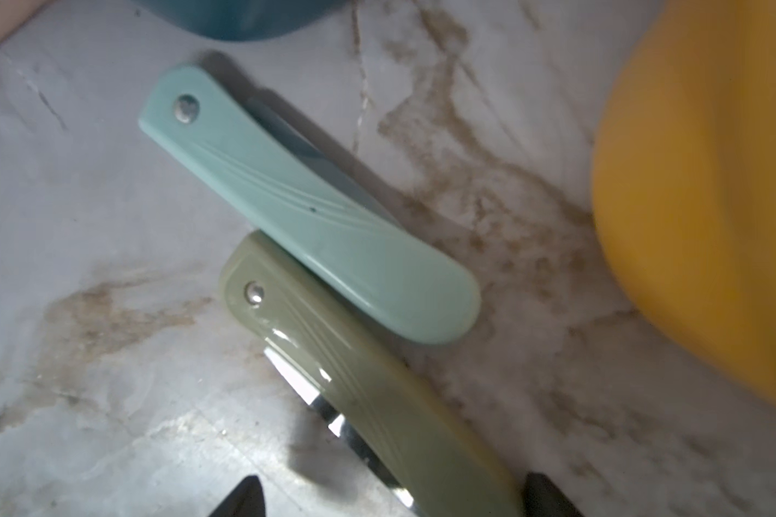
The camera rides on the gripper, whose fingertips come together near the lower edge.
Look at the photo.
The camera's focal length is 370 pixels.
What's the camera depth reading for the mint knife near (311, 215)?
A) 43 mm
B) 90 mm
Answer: B
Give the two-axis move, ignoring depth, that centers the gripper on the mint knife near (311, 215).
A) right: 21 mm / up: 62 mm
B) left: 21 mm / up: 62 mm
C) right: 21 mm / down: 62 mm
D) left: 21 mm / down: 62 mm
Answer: B
